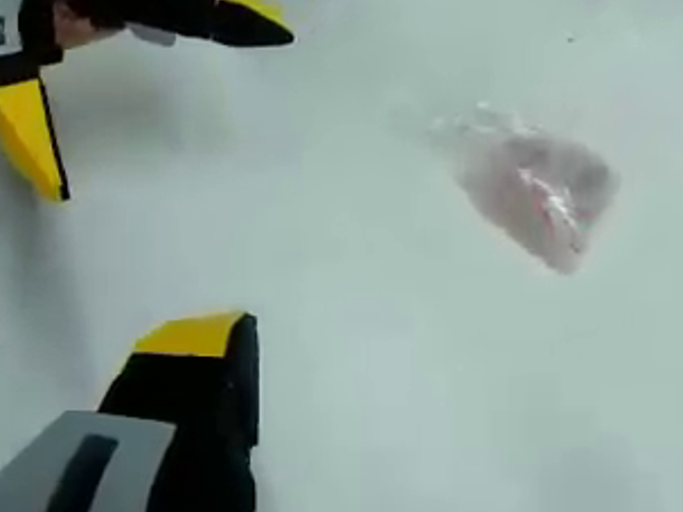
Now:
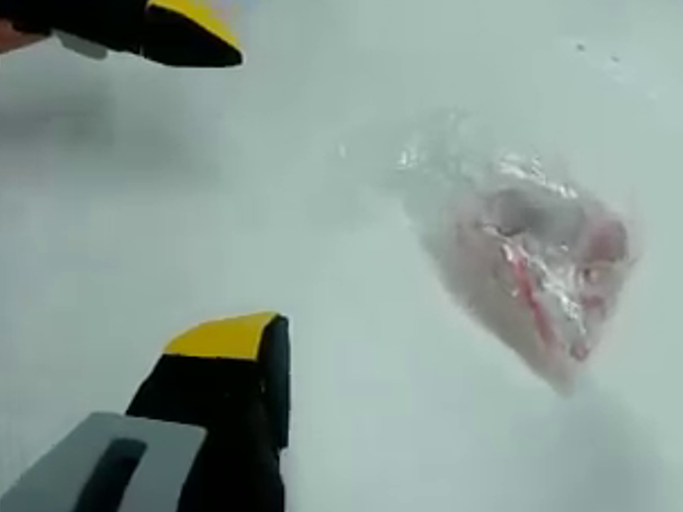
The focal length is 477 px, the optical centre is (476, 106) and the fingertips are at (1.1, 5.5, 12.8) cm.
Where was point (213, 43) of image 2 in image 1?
[272, 29]
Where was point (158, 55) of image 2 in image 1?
[226, 39]
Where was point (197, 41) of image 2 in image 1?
[259, 28]
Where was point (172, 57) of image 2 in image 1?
[238, 40]
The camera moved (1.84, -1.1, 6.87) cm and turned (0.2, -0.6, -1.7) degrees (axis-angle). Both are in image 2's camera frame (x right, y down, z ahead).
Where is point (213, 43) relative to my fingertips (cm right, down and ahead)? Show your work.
Same point in image 1: (272, 29)
Lens distortion: too large to triangulate
Depth by eye ≈ 18.4 cm
Right of the camera ≈ -11.5 cm
Down from the camera ≈ -2.7 cm
From the fingertips = (right, down, depth) - fingertips = (-11.5, -2.7, 18.4) - (1.1, 5.5, 12.8) = (-12.6, -8.2, 5.6) cm
If I closed now, would that point be between the fingertips? no
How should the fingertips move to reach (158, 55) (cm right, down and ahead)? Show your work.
Same point in image 1: (226, 39)
Lens distortion: too large to triangulate
Depth by eye ≈ 17.6 cm
Right of the camera ≈ -14.0 cm
Down from the camera ≈ -2.3 cm
From the fingertips = (right, down, depth) - fingertips = (-14.0, -2.3, 17.6) - (1.1, 5.5, 12.8) = (-15.1, -7.8, 4.8) cm
If I closed now, would that point be between the fingertips? no
